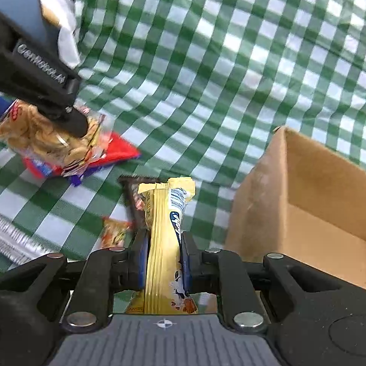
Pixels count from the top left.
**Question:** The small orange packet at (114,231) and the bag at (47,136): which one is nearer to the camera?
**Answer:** The bag.

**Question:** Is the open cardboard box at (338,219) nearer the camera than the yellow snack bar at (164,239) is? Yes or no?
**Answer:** No.

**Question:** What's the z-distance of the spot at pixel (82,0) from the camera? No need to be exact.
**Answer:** 442 mm.

